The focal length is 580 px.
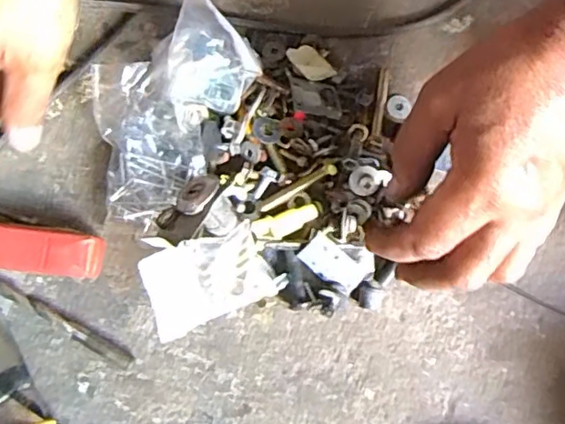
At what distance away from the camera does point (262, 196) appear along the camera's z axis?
36.5 cm

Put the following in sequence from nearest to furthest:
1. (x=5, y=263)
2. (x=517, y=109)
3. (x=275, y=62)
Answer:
1. (x=517, y=109)
2. (x=5, y=263)
3. (x=275, y=62)

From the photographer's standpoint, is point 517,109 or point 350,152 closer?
point 517,109

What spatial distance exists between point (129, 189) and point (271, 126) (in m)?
0.10

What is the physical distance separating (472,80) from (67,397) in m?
0.29

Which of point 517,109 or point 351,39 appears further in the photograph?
point 351,39

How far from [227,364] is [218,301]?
40mm

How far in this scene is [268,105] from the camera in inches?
14.42

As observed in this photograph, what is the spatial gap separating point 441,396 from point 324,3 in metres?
0.27

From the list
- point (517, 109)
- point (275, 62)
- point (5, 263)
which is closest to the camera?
point (517, 109)

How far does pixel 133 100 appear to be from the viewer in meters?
0.34

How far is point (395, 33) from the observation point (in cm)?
39.2

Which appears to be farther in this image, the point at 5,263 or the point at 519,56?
the point at 5,263

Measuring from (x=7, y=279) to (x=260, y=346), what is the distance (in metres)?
0.17

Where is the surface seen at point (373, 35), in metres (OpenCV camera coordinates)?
(0.062, -0.123, 0.392)

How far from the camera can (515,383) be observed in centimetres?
36.1

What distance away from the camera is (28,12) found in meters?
0.28

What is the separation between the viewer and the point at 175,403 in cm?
35.6

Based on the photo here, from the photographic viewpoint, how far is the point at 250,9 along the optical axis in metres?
0.39

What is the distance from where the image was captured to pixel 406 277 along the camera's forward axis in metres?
0.33

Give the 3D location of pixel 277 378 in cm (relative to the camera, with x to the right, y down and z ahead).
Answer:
(-0.3, 9.9, 35.9)

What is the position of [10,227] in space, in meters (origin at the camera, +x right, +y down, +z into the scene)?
(-0.164, 0.009, 0.342)

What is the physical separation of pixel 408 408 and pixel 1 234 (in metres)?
0.26
